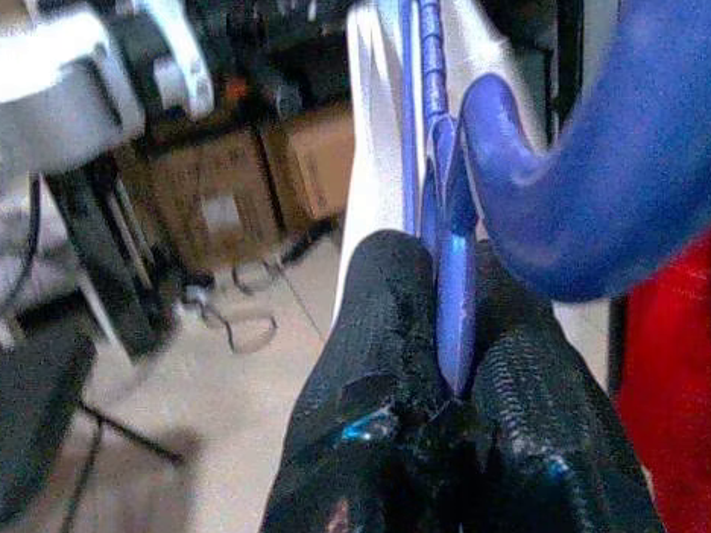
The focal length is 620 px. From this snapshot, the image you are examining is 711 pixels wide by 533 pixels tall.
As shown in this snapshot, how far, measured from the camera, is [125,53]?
286mm

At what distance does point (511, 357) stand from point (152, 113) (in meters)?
0.277

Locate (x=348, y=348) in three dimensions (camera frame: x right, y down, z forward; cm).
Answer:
(-0.1, 0.9, 6.8)

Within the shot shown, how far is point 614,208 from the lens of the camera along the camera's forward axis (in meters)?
0.049

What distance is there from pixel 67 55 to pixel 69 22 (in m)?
0.019

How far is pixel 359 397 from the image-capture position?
0.061 m

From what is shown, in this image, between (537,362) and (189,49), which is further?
(189,49)

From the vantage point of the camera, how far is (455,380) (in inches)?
2.63

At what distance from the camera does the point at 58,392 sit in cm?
90.2

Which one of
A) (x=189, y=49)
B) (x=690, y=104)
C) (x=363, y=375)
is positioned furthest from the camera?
(x=189, y=49)

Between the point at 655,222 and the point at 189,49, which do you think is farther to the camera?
the point at 189,49

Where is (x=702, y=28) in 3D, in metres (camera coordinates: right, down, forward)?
(0.025, -0.017, 0.041)

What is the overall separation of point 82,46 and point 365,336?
26.5 centimetres

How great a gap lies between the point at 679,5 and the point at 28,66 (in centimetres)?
29.2

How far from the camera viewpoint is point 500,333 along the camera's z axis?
0.068 meters

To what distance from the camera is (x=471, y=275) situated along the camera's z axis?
2.78 inches

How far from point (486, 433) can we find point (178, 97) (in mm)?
276

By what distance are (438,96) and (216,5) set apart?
0.231 meters

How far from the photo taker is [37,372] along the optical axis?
3.007ft

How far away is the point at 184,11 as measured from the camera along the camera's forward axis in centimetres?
28.3

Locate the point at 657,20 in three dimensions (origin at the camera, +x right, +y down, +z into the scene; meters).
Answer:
(0.022, -0.018, 0.043)

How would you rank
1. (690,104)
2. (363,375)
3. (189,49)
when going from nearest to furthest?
(690,104) → (363,375) → (189,49)

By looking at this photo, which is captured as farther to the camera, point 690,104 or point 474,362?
point 474,362
